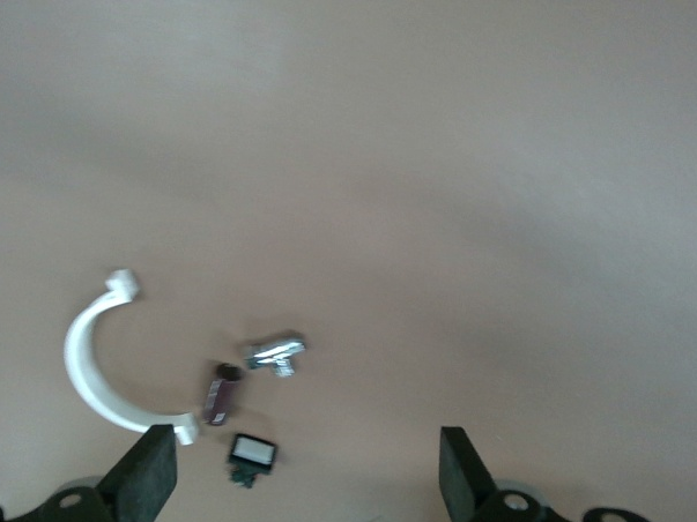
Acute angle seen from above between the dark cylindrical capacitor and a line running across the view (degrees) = 68
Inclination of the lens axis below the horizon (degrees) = 72
